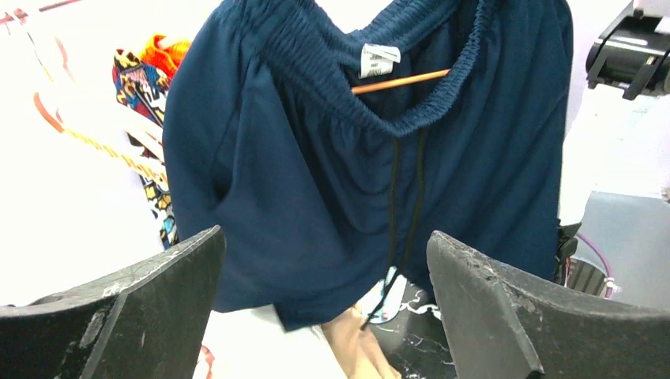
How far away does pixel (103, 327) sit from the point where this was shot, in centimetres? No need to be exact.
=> 7
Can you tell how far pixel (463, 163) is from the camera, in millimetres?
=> 358
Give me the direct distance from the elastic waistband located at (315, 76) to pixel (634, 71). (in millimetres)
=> 389
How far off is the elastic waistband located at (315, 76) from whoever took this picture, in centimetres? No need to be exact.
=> 25
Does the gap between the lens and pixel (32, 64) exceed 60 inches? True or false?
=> false
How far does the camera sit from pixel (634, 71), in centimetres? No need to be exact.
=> 39
